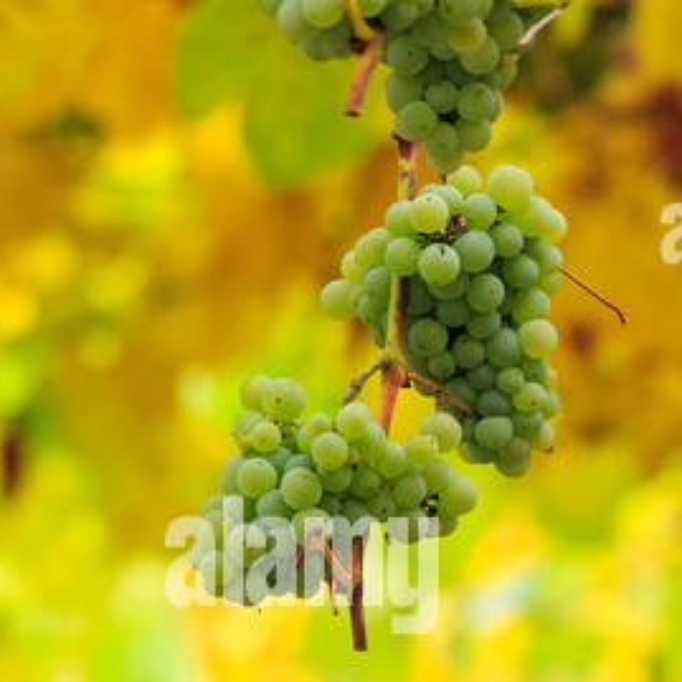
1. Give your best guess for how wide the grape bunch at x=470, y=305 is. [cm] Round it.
8 centimeters
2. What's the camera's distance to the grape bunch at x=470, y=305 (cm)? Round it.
77 centimeters
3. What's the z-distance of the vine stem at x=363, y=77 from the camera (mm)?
709 millimeters
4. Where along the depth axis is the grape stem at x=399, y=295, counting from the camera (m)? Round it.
0.77 meters
